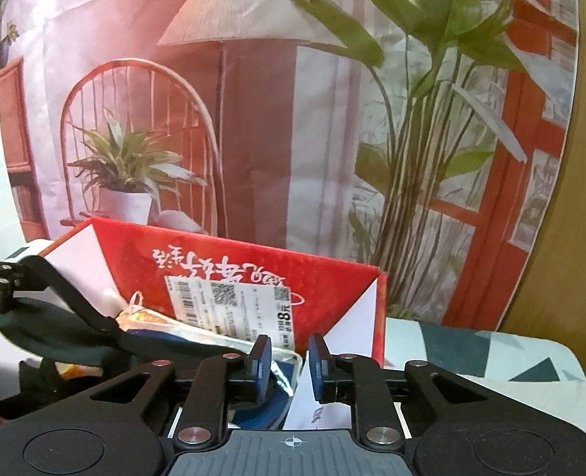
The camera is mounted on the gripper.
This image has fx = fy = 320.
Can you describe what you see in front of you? An open box with a red inside and a white label holds several items, with your black gripper in front and a backdrop of plants, a chair and pink walls behind it.
Find the depth of the white shipping label at column 228, row 305. I need it in centimetres. From where the picture was taken, the white shipping label at column 228, row 305 is about 29.9 cm away.
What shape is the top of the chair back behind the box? The top of the chair back is a rounded arch.
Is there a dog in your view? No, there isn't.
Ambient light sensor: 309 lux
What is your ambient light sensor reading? The ambient light sensor reads 309 lux.
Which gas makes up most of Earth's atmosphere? Nitrogen.
Which sits further from the lens, the red box at column 339, row 292 or the point at column 442, row 472? Looking at the point at column 442, row 472 and the red box at column 339, row 292, the one further back is the red box at column 339, row 292.
